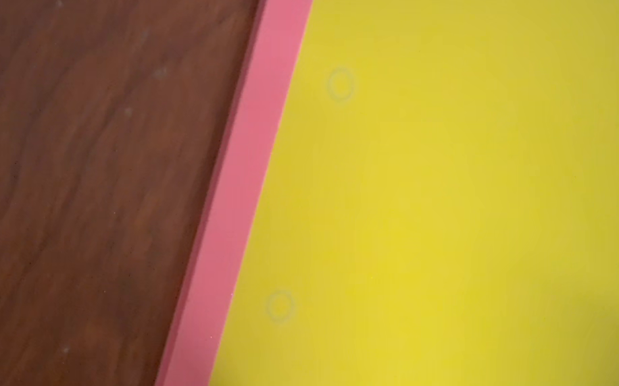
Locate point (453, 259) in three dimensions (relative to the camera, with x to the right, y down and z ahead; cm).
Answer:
(3.5, 1.7, 12.8)

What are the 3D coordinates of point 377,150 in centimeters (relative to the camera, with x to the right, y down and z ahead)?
(1.5, -0.9, 11.8)

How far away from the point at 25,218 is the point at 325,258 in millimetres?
66

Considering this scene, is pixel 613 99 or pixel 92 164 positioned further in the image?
pixel 613 99

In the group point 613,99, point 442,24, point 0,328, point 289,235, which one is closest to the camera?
point 0,328

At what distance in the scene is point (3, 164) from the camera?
77mm

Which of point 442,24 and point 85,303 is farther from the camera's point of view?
point 442,24

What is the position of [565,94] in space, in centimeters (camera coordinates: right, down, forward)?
(6.7, -2.3, 15.1)

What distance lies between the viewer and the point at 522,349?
14.1 cm

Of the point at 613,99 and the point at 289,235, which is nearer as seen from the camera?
the point at 289,235

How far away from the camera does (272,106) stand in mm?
105

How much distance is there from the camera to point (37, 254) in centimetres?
7.9

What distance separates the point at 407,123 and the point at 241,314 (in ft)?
0.195

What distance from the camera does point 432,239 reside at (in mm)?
124

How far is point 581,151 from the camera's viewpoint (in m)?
0.155

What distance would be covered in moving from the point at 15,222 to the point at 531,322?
0.138m

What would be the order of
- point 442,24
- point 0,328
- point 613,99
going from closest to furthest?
1. point 0,328
2. point 442,24
3. point 613,99

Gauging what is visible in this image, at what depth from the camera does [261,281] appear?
0.330ft

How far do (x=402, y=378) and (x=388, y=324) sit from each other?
1.4 cm

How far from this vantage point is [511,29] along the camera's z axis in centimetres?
14.1

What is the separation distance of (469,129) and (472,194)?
0.051 ft

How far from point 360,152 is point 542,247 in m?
0.065

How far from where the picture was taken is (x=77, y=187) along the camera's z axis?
0.276 feet
